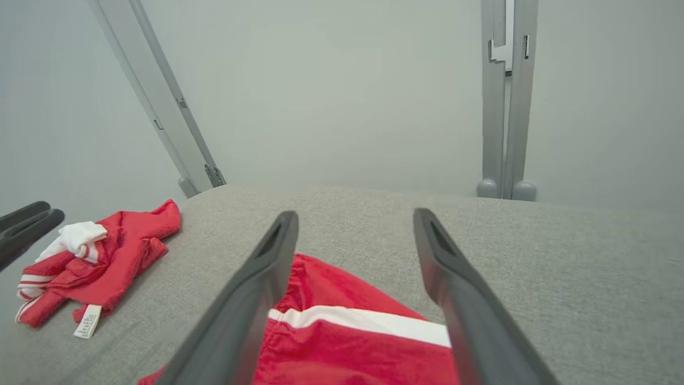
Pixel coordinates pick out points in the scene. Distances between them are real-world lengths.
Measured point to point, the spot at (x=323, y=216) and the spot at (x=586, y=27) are 46.2 centimeters apart.
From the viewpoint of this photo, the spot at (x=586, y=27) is 40.1 centimeters away.
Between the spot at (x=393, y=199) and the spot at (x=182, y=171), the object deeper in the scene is the spot at (x=182, y=171).
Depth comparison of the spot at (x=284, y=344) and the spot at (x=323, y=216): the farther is the spot at (x=323, y=216).
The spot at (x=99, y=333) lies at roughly 27.3 centimeters from the camera.
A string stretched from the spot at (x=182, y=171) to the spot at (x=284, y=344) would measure 107.4 centimeters.
